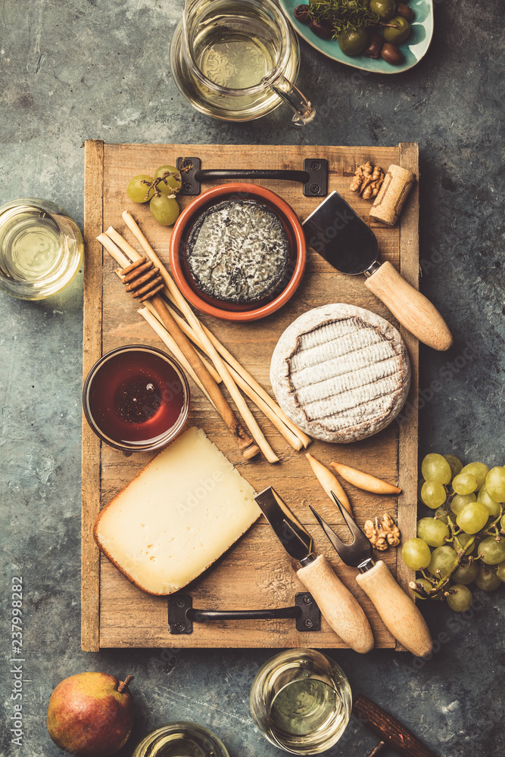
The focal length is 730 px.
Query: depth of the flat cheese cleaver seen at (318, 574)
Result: about 56.0 centimetres
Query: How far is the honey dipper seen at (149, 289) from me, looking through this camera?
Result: about 56.9 centimetres
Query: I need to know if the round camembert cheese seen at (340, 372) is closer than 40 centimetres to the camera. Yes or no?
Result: no
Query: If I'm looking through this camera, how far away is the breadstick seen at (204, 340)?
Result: about 57.5 centimetres
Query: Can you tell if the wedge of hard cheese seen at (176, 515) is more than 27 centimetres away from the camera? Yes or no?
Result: yes
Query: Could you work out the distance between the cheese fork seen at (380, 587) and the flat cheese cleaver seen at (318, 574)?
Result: about 4.9 centimetres
